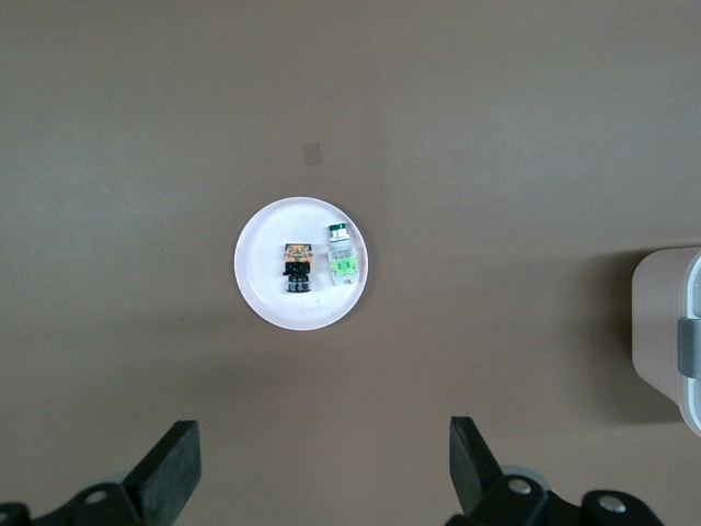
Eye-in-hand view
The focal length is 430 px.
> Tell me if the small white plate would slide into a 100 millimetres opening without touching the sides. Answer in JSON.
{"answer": false}
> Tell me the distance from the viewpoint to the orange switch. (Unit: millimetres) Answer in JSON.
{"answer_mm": 579}
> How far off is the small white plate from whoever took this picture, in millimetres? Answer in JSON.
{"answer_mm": 604}
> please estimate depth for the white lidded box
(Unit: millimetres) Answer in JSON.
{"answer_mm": 499}
